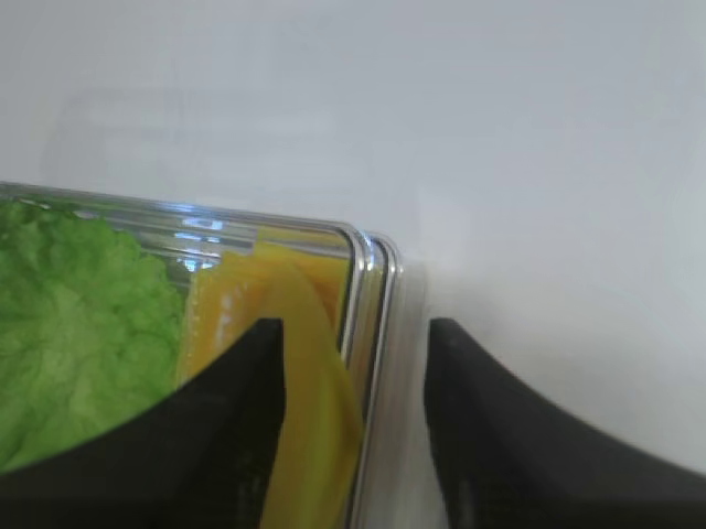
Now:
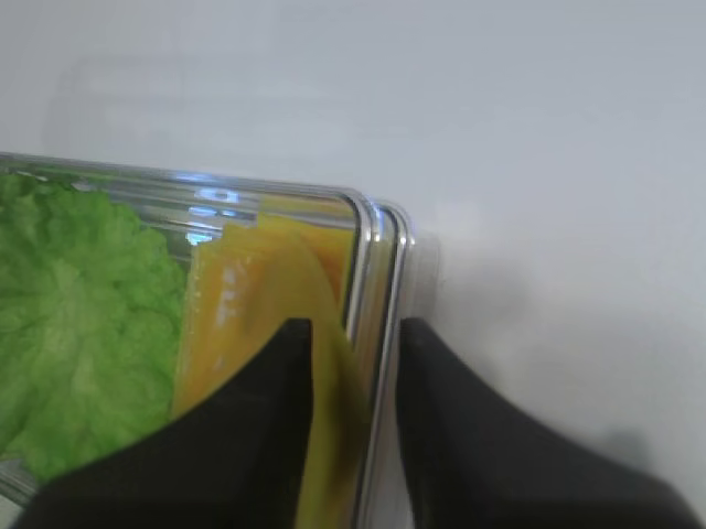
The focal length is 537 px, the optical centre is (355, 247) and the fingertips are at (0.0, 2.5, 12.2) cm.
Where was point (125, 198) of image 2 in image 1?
[126, 226]
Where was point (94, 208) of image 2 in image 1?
[96, 235]
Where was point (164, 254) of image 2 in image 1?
[164, 279]
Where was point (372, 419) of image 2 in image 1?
[364, 435]
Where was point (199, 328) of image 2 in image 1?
[196, 351]
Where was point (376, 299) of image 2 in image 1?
[368, 324]
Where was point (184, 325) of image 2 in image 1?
[182, 348]
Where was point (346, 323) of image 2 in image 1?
[341, 347]
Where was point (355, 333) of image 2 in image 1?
[349, 356]
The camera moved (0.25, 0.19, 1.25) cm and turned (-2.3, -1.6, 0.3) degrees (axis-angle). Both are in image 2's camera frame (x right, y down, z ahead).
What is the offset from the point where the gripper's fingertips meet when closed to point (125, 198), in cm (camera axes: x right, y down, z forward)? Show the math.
Match in image 1: (126, 226)
Lens distortion: small
With the camera's turn undone = (126, 226) rotated by (2.3, 1.6, -0.3) degrees = (143, 206)
Shift in x = 143 - 125 = 18 px
Pixels from centre = 143 - 355 = -212 px
Depth = (focal length × move right - pixels from centre × move ahead) / shift = (537 × 0.25 - (-212) × 1.25) / 18 = (134.25 - (-265)) / 18 = 399.25 / 18 = 22.2 cm
Right of the camera = (x - centre x) × depth / focal length = (125 - 355) × 22.2 / 537 = -9.5 cm
Down from the camera = (y - centre y) × depth / focal length = (198 - 247) × 22.2 / 537 = -2.0 cm
Offset = (right, down, depth) - fingertips = (-9.5, -2.0, 22.2) - (0.0, 2.5, 12.2) = (-9.5, -4.5, 10.0) cm
If I closed now, would that point be between the fingertips? no
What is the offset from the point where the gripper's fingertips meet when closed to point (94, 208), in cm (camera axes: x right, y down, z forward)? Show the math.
Match in image 1: (96, 235)
Lens distortion: small
With the camera's turn undone = (96, 235) rotated by (2.3, 1.6, -0.3) degrees = (114, 215)
Shift in x = 114 - 94 = 20 px
Pixels from centre = 114 - 355 = -241 px
Depth = (focal length × move right - pixels from centre × move ahead) / shift = (537 × 0.25 - (-241) × 1.25) / 20 = (134.25 - (-301.25)) / 20 = 435.5 / 20 = 21.8 cm
Right of the camera = (x - centre x) × depth / focal length = (94 - 355) × 21.8 / 537 = -10.6 cm
Down from the camera = (y - centre y) × depth / focal length = (208 - 247) × 21.8 / 537 = -1.6 cm
Offset = (right, down, depth) - fingertips = (-10.6, -1.6, 21.8) - (0.0, 2.5, 12.2) = (-10.6, -4.1, 9.6) cm
If I closed now, would that point be between the fingertips? no
